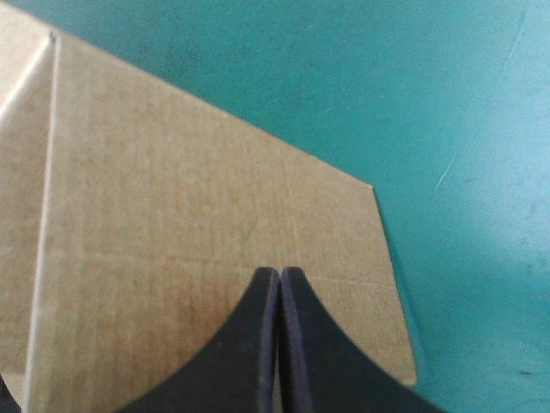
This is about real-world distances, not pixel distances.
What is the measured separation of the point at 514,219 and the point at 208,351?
169 millimetres

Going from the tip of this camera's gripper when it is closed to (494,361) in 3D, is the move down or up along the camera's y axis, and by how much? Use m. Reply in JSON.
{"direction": "down", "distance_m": 0.047}

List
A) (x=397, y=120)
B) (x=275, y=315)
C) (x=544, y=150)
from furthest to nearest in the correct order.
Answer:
1. (x=397, y=120)
2. (x=544, y=150)
3. (x=275, y=315)

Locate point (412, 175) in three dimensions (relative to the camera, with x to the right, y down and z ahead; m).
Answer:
(0.075, -0.006, 0.228)

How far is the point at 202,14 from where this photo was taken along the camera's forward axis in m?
0.359

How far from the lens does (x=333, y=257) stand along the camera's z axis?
0.181 meters

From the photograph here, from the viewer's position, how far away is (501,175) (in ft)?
0.657

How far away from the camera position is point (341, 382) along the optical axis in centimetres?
6.8

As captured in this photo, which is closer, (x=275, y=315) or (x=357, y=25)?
(x=275, y=315)

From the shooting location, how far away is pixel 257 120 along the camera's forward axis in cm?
30.6

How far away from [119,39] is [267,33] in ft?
0.698

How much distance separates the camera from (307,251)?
167 millimetres

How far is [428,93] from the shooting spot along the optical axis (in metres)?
0.227

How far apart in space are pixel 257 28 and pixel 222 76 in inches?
1.81

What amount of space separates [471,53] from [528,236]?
93mm

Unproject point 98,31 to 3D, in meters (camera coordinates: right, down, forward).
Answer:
(-0.195, -0.172, 0.476)

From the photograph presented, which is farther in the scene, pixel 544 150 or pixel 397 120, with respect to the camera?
pixel 397 120

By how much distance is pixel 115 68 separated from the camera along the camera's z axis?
0.392ft

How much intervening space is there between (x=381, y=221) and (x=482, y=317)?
6.8cm

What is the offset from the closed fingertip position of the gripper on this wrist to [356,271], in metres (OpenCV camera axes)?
(0.036, 0.007, 0.071)

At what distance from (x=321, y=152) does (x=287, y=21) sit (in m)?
0.099

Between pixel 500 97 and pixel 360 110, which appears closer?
pixel 500 97

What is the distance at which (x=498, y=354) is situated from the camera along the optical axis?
0.193 m

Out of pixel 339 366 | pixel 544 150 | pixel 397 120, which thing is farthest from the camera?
pixel 397 120

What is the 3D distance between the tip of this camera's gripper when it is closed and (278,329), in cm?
2.2

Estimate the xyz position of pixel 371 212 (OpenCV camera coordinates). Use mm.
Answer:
(52, 14, 227)

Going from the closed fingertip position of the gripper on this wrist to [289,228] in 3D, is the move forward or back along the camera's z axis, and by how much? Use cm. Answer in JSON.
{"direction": "forward", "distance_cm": 3.9}
